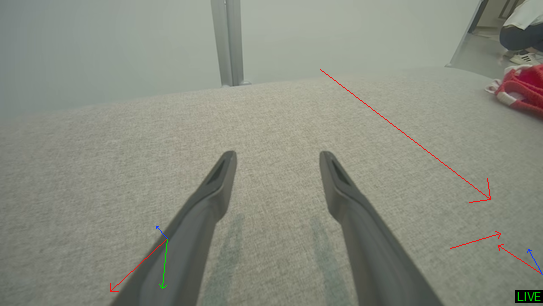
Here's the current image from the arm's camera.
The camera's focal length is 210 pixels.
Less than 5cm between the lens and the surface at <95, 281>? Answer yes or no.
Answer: no
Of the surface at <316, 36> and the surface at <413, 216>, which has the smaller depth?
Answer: the surface at <413, 216>
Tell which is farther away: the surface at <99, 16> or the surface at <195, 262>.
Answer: the surface at <99, 16>
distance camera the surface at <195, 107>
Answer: approx. 24.3cm
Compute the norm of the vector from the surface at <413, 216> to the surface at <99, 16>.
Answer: approx. 63.4cm
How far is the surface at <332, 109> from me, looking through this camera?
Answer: approx. 24.0cm
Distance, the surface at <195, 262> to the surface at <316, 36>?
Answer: approx. 70.3cm
